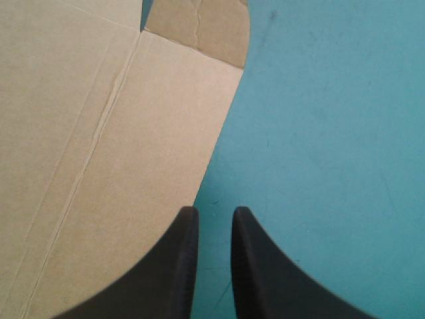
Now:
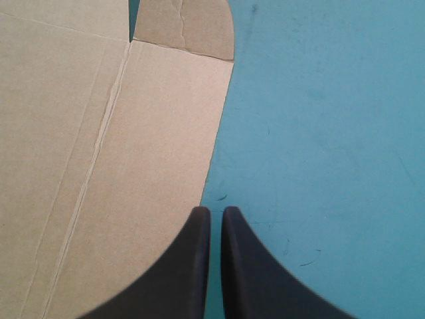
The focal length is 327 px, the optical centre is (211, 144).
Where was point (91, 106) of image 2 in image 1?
[94, 94]
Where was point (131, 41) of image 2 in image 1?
[141, 31]
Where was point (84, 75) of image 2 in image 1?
[88, 60]
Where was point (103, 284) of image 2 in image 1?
[91, 272]
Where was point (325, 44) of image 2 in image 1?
[335, 62]
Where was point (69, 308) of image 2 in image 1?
[56, 291]
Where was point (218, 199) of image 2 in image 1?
[211, 203]
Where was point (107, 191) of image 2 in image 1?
[102, 183]
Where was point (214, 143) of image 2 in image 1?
[213, 148]
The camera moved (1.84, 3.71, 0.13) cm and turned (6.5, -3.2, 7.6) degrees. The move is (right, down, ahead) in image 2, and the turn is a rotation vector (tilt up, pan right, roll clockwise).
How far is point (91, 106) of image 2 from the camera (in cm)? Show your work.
Same point in image 1: (94, 94)
Lens distortion: small
Without the rotation = (94, 94) rotated by (-6.5, 3.2, -7.6) degrees = (112, 146)
Shift in y = 146 - 106 = 40 px
Pixels from centre = 146 - 144 = 2 px
Depth = (focal length * move down - pixels from centre * move ahead) / shift = (327 * 3.71 - 2 * 0.13) / 40 = (1213.17 - 0.26) / 40 = 1212.91 / 40 = 30.3 cm
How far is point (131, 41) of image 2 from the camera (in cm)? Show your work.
Same point in image 1: (141, 31)
Lens distortion: small
Without the rotation = (141, 31) rotated by (-6.5, 3.2, -7.6) degrees = (150, 81)
Shift in y = 81 - 41 = 40 px
Pixels from centre = 81 - 144 = -63 px
Depth = (focal length * move down - pixels from centre * move ahead) / shift = (327 * 3.71 - (-63) * 0.13) / 40 = (1213.17 - (-8.19)) / 40 = 1221.36 / 40 = 30.5 cm
